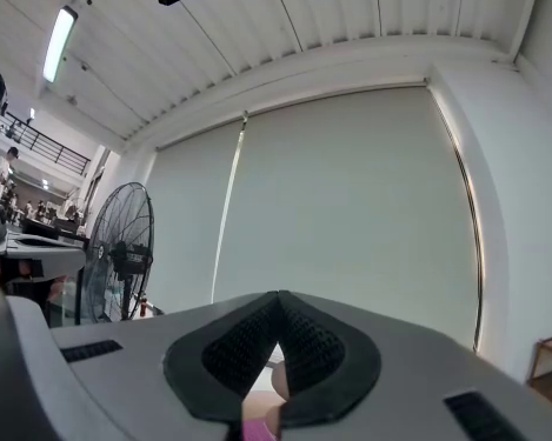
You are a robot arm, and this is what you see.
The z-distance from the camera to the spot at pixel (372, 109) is 44 inches.
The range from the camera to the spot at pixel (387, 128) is 41 inches.
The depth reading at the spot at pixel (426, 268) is 31 inches.
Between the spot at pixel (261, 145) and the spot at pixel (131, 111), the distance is 93 inches.
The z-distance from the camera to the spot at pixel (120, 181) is 92 inches.
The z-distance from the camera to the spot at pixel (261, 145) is 58 inches.
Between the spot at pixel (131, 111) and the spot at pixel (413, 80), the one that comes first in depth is the spot at pixel (413, 80).
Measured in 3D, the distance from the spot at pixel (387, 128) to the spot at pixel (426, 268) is 38 inches.
